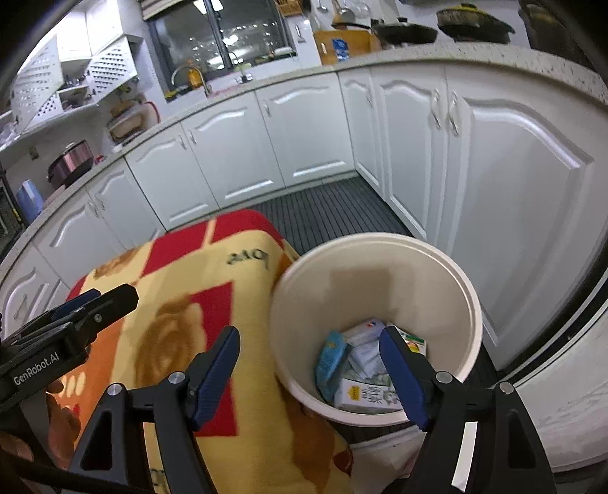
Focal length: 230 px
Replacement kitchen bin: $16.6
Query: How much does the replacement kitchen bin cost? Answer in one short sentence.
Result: The replacement kitchen bin costs $16.6.
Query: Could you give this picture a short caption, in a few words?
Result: Robot gripper over a kitchen bin
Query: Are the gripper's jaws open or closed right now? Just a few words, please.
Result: Open, holding nothing
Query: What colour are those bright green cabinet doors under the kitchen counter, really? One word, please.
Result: White
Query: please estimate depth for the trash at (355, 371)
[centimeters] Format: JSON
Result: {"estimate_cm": 39.1}
